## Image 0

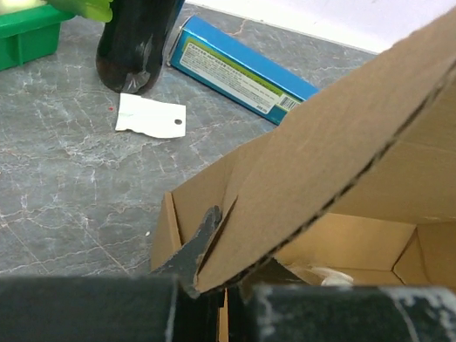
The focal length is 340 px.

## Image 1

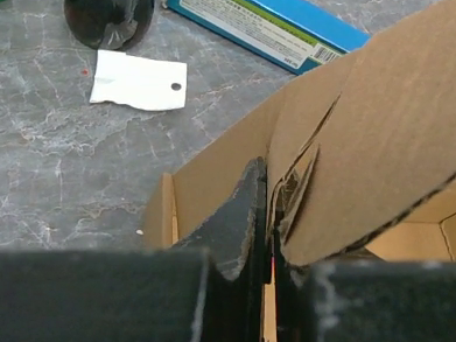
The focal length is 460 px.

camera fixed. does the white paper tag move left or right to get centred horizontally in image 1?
Right.
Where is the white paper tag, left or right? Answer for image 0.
Left.
